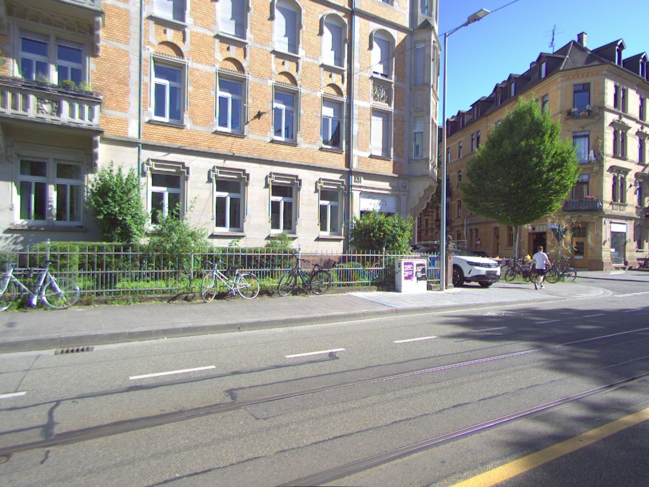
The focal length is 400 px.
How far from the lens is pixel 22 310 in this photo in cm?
779

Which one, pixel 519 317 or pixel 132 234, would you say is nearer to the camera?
pixel 519 317

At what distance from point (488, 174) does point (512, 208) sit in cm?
279

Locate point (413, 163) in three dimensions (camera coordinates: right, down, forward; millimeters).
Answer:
(4737, -4083, 21237)

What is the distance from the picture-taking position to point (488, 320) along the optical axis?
27.6 feet

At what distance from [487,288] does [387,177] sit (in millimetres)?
8521

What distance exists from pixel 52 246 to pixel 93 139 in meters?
5.91

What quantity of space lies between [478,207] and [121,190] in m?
17.5

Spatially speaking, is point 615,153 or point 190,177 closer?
point 190,177

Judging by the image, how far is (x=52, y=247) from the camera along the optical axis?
8.73 meters

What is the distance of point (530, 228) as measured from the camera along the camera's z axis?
3568 centimetres

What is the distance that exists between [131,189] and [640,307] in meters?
16.1

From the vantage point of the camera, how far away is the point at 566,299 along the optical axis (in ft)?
40.2

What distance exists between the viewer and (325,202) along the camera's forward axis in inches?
759

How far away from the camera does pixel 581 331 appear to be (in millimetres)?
7240

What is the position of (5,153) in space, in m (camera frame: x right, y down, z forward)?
(-10.15, -2.76, 12.71)

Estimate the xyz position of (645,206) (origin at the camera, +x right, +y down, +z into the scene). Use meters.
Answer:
(28.26, -3.14, 35.31)

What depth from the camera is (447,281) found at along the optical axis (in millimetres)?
14476

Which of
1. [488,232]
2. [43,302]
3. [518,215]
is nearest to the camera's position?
[43,302]

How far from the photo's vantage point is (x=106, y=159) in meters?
13.5

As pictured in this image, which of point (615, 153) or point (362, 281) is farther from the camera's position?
point (615, 153)

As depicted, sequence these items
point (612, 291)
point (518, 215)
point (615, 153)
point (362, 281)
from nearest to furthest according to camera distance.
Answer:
point (362, 281)
point (612, 291)
point (518, 215)
point (615, 153)

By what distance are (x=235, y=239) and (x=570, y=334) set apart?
12.7 m
